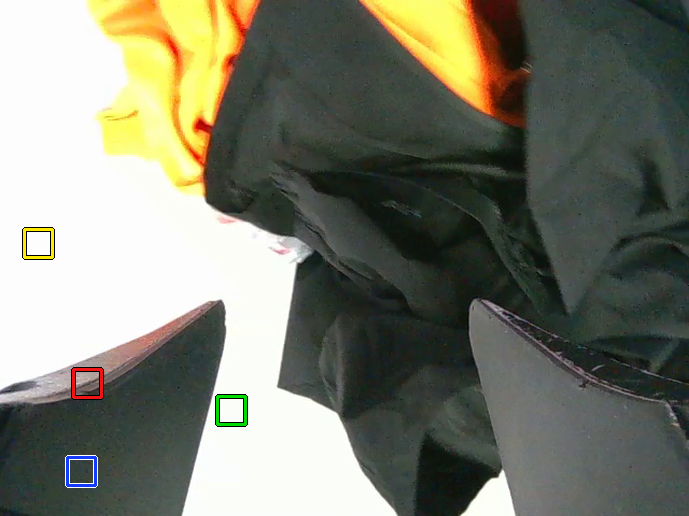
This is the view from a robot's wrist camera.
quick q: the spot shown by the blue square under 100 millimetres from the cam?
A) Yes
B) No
A

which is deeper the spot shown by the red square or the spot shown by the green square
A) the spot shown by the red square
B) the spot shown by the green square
B

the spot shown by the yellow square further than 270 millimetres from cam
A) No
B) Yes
B

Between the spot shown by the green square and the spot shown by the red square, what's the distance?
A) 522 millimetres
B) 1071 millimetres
A

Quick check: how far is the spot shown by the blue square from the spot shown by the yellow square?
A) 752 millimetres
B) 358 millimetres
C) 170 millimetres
A

